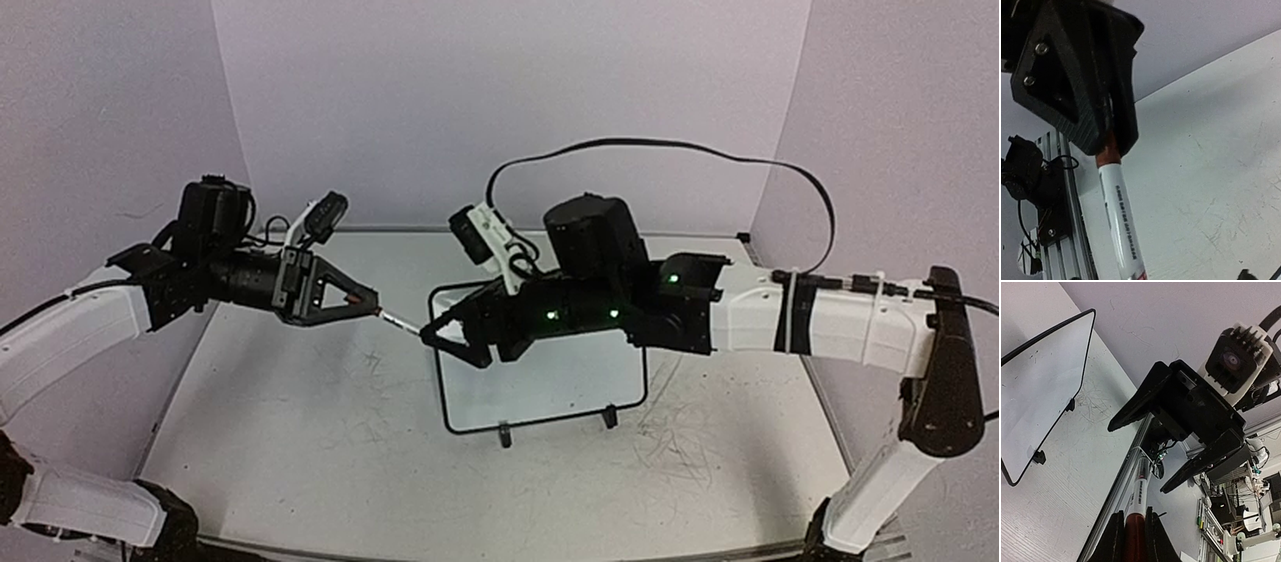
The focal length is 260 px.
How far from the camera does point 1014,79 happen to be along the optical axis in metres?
0.139

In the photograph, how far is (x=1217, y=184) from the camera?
392 millimetres

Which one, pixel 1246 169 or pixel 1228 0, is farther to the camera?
pixel 1228 0

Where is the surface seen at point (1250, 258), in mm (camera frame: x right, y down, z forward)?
(142, 154, 300)

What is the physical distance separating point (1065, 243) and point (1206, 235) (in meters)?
0.240

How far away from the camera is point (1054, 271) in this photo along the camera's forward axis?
39.2 centimetres

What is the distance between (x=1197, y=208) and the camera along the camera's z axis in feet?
1.247

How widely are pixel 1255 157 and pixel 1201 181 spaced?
97mm

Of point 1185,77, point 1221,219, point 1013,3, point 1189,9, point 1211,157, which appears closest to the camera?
point 1013,3

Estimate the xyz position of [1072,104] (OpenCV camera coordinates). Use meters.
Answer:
(-0.035, -0.018, 0.130)

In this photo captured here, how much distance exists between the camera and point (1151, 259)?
0.356 meters

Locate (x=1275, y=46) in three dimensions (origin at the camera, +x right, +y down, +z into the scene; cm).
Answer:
(31.8, -23.1, 55.3)

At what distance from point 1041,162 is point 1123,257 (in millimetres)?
378

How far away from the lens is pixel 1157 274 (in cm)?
33.8

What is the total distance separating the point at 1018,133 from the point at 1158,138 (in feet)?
1.137

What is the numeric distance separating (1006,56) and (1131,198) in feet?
1.123

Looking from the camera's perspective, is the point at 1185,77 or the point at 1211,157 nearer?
the point at 1211,157

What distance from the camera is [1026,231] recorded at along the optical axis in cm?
48.0

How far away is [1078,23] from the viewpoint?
0.378 ft

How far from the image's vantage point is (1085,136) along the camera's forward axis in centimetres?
11.0

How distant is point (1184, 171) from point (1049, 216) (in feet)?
0.864

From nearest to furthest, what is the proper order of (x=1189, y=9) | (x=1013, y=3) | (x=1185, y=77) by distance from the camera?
(x=1013, y=3), (x=1189, y=9), (x=1185, y=77)

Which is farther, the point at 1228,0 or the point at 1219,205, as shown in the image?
the point at 1228,0
